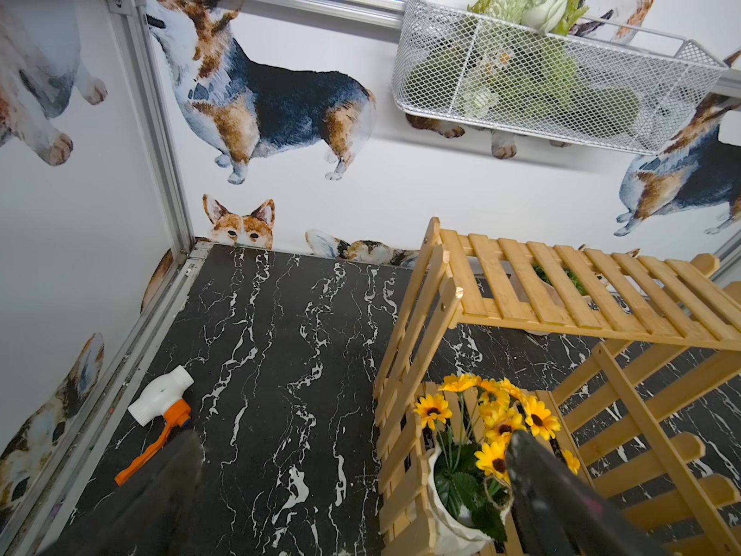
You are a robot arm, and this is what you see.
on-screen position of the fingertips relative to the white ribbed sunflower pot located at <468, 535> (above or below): above
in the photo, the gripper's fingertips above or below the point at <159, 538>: above
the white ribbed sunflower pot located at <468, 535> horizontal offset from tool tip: right: 102 millimeters
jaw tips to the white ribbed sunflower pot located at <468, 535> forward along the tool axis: 86 millimeters
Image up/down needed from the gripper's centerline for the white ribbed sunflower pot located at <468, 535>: down
